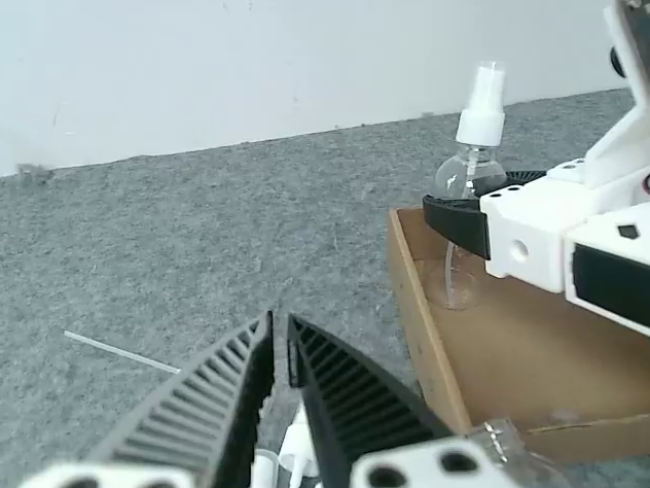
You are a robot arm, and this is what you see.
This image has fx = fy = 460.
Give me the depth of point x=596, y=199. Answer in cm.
Approximately 20.2cm.

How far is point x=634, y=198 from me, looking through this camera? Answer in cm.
20.5cm or so.

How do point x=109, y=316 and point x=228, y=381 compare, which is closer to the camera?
Point x=228, y=381 is closer to the camera.

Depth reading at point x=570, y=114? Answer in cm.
Roughly 55.3cm.

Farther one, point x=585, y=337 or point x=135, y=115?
Point x=135, y=115 is further.

